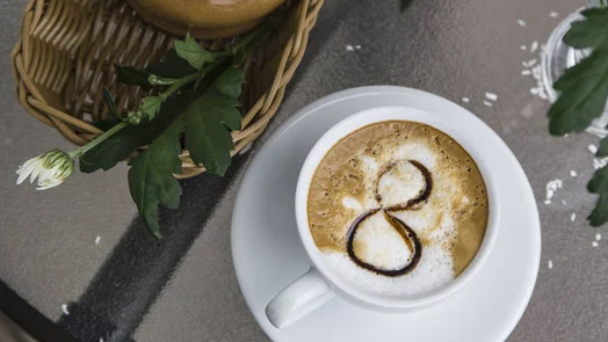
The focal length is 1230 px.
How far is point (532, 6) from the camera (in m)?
0.717
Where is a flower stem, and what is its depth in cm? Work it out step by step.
Position in the image: (98, 139)
Edges: (70, 155), (127, 123)
Span in pixels = sqrt((127 - 70)**2 + (155 - 123)**2) = 65 px
Physical span ~ 3.0 cm
Distance from the camera = focal length * physical span / span in pixels = 1230 * 3.0 / 65 = 56.8 cm
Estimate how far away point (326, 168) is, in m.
0.607
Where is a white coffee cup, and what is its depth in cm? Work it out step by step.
Position in the image: (333, 281)
Edges: (277, 327), (482, 123)
Span in pixels = sqrt((482 - 277)**2 + (327 - 123)**2) = 289 px
Physical span ~ 13.4 cm
Distance from the camera = focal length * physical span / span in pixels = 1230 * 13.4 / 289 = 57.0 cm
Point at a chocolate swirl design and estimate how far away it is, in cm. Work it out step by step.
Position in the image: (395, 224)
Edges: (375, 271), (419, 162)
Span in pixels = sqrt((419 - 375)**2 + (271 - 162)**2) = 118 px
Physical span ~ 5.7 cm
Distance from the camera = focal length * physical span / span in pixels = 1230 * 5.7 / 118 = 59.4 cm
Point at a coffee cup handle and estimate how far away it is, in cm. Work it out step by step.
Position in the image: (298, 299)
Edges: (269, 320), (325, 281)
Span in pixels = sqrt((325 - 269)**2 + (320 - 281)**2) = 68 px
Physical span ~ 3.1 cm
Distance from the camera = focal length * physical span / span in pixels = 1230 * 3.1 / 68 = 56.1 cm
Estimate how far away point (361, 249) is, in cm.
59.1
